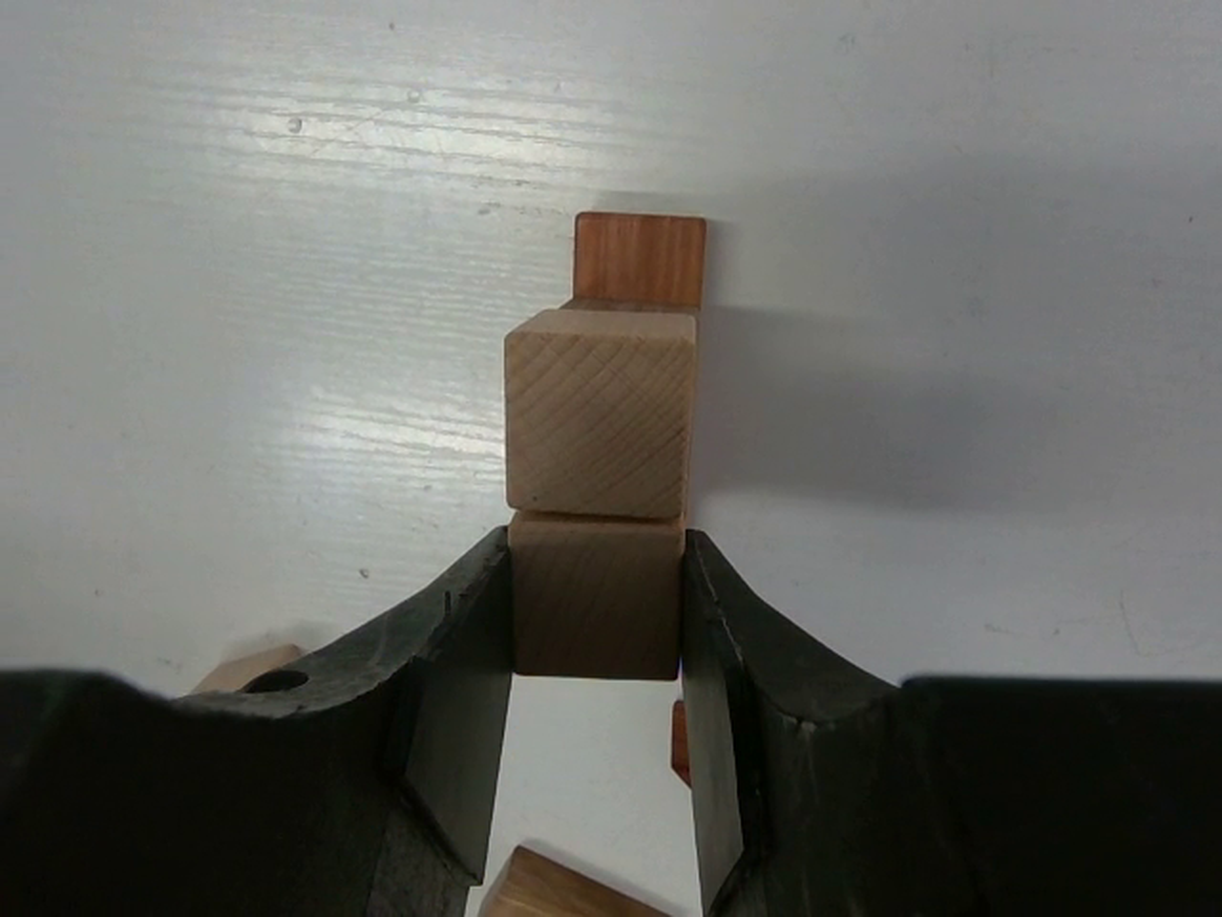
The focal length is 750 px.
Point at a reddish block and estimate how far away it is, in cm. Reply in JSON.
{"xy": [640, 258], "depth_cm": 17.1}
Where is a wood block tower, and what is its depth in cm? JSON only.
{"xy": [596, 409], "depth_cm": 12.1}
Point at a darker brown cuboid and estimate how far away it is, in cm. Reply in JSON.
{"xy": [596, 598], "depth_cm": 13.0}
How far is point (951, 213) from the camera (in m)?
0.174
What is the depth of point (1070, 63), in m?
0.162
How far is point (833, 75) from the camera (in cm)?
16.7
